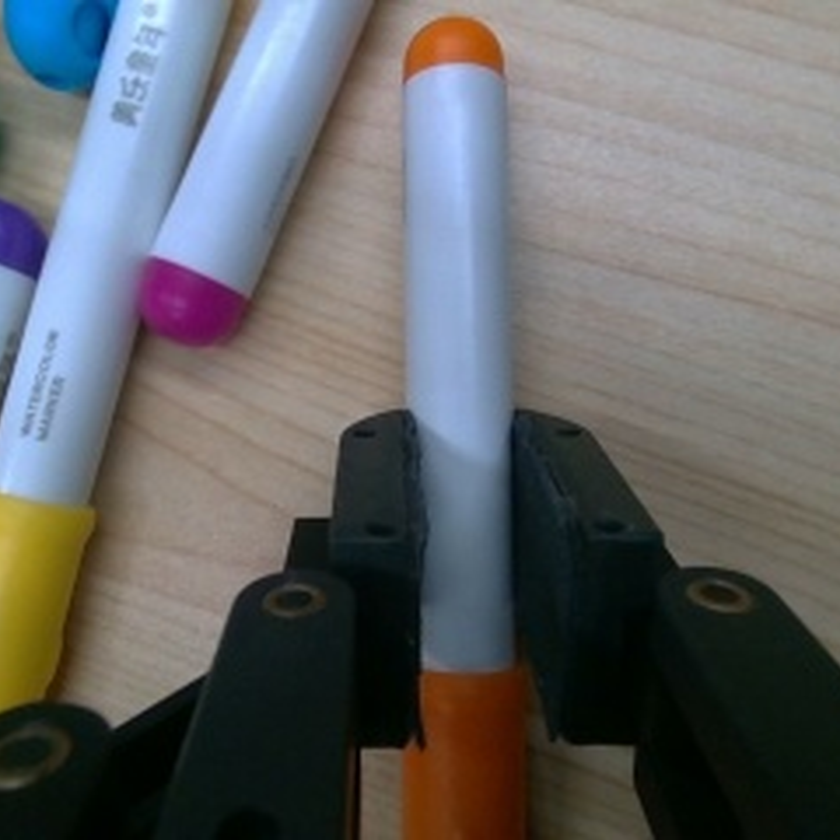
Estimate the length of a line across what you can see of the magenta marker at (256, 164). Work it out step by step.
True size: about 1.5 cm
Edge pixels: (199, 140), (296, 181)
Size in the image = sqrt((296 - 199)^2 + (181 - 140)^2) = 105 px
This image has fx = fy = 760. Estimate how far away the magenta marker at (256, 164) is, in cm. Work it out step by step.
Depth = focal length * true size / size in the image = 760 * 1.5 / 105 = 10.9 cm
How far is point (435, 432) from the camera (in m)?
0.09
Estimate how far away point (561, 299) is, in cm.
11.4
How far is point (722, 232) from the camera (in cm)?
11.3
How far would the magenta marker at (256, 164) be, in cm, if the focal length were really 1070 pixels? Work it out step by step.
Depth = focal length * true size / size in the image = 1070 * 1.5 / 105 = 15.3 cm
